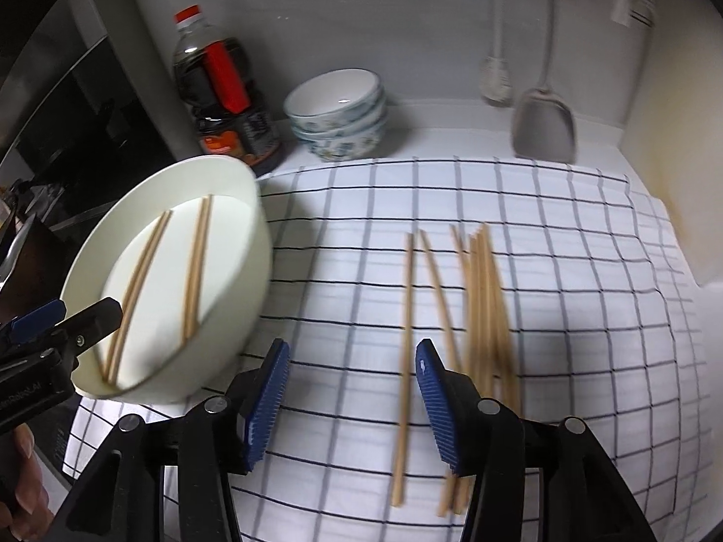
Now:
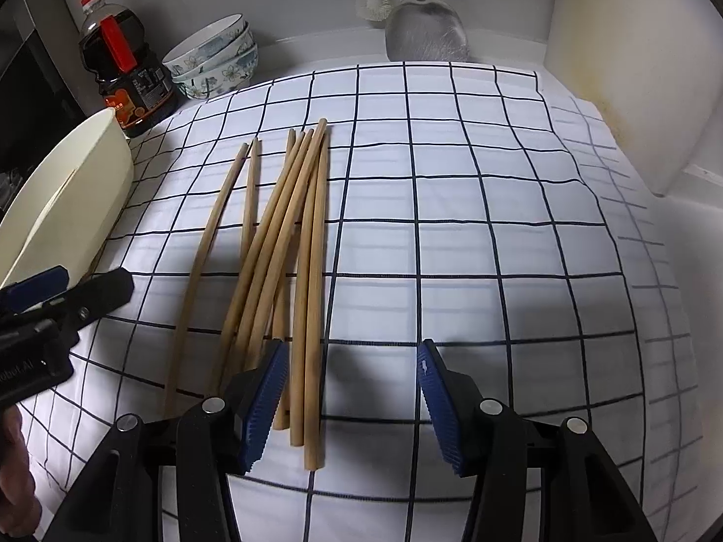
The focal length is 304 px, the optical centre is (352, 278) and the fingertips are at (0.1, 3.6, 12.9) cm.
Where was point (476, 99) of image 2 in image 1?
[588, 206]
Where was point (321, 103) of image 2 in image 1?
[471, 197]
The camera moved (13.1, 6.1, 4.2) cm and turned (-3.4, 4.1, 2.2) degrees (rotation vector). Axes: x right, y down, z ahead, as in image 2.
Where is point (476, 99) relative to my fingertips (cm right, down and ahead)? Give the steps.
Same point in image 1: (588, 206)
Lens distortion: too large to triangulate
Depth ≈ 23.4 cm
Right of the camera ≈ 11.7 cm
Down from the camera ≈ -17.0 cm
Offset = (right, down, depth) - fingertips = (11.7, -17.0, 23.4) - (0.1, 3.6, 12.9) = (11.6, -20.6, 10.5) cm
Between the fingers? no
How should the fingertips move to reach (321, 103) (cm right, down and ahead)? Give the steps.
Same point in image 1: (471, 197)
Lens distortion: too large to triangulate
Depth ≈ 25.7 cm
Right of the camera ≈ -2.9 cm
Down from the camera ≈ -16.9 cm
Offset = (right, down, depth) - fingertips = (-2.9, -16.9, 25.7) - (0.1, 3.6, 12.9) = (-3.0, -20.5, 12.8) cm
Between the fingers? no
